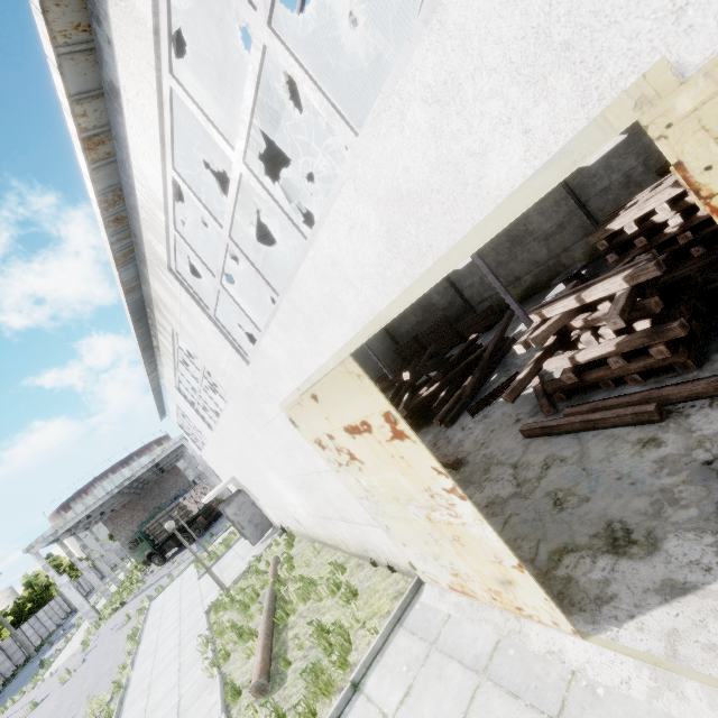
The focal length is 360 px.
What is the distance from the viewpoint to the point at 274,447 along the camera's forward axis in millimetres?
8055

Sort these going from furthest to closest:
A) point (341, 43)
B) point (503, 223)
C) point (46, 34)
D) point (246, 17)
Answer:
1. point (341, 43)
2. point (46, 34)
3. point (246, 17)
4. point (503, 223)

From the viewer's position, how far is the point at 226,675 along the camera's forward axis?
8.38 m

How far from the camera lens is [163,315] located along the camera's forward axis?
8.02 meters

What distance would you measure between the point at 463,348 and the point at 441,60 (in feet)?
46.5

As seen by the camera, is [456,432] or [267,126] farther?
[456,432]

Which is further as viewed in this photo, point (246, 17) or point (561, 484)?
point (561, 484)

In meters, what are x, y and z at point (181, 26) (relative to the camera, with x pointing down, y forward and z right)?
(-3.81, 4.11, -2.04)

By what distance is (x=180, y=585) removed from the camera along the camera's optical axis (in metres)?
20.1

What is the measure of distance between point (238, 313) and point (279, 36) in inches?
558

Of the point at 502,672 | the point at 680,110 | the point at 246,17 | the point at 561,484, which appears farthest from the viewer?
the point at 561,484

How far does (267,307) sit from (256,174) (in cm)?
1655

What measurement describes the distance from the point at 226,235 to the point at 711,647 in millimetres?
6063

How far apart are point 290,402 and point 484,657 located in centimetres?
418

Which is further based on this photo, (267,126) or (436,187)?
(267,126)

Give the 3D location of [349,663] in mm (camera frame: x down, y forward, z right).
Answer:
(4968, 5855, -156)

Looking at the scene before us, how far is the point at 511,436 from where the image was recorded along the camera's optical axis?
8.36 meters

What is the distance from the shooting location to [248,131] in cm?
294

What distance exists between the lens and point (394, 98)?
6.33 ft

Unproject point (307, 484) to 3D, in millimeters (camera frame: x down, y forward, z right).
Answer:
(2763, 7930, -1128)

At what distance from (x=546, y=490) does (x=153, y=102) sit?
743 cm

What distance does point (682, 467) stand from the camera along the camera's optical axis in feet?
15.3

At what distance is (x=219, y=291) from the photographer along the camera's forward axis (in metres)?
5.29
